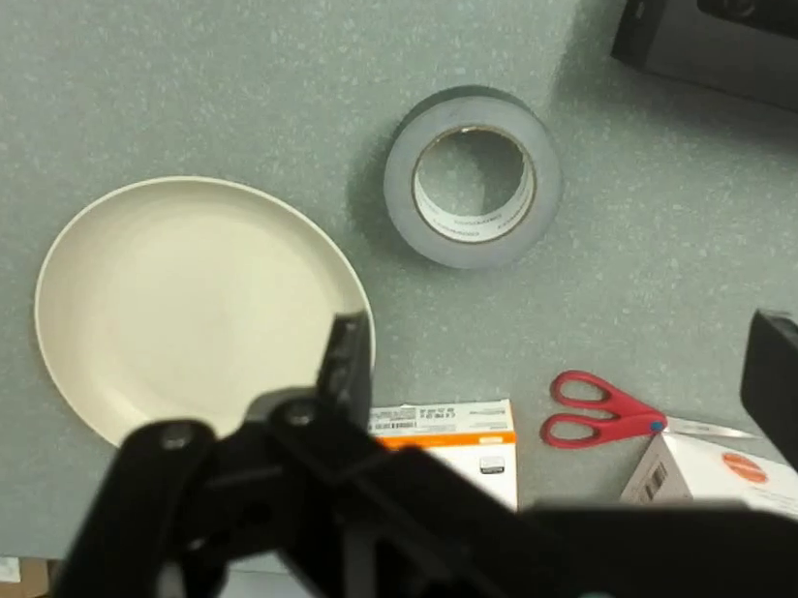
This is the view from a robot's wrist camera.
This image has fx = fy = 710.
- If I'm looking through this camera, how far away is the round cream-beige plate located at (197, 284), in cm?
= 54.0
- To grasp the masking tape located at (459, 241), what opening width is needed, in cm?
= 11.2
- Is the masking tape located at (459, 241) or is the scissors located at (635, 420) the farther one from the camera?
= scissors
